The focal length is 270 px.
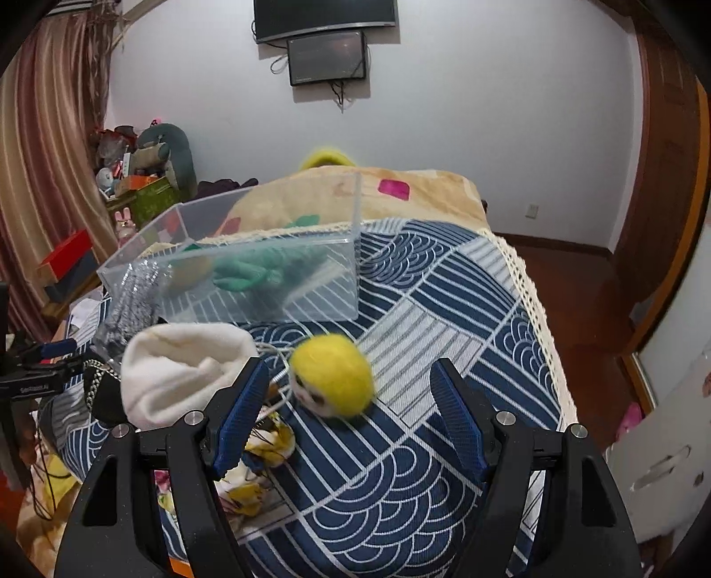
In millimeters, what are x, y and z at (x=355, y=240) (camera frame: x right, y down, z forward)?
(5, -33, 164)

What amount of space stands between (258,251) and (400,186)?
641 mm

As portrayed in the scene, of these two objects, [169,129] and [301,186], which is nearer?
[301,186]

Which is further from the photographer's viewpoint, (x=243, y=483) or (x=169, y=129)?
(x=169, y=129)

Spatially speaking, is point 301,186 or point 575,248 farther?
point 575,248

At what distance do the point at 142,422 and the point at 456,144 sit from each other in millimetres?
1619

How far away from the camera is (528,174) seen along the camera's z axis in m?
1.26

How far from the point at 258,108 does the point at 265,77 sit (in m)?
0.20

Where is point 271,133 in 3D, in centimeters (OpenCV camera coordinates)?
(-43.5, -92.6, 134.3)

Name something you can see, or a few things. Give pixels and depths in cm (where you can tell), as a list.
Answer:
- floral cloth [249,480]: 10.4 cm
- yellow felt ball [331,375]: 12.8 cm
- white sock [181,369]: 11.0 cm
- beige blanket [399,195]: 68.5 cm
- blue patterned tablecloth [444,319]: 18.6 cm
- wooden door [658,178]

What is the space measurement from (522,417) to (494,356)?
0.04m

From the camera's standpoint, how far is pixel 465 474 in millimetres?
109

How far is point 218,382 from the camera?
118mm

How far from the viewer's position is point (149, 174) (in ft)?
4.37

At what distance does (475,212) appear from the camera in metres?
0.67

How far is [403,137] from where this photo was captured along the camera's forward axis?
4.224 feet

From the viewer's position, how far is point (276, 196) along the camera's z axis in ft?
1.00

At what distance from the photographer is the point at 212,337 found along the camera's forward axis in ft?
0.44
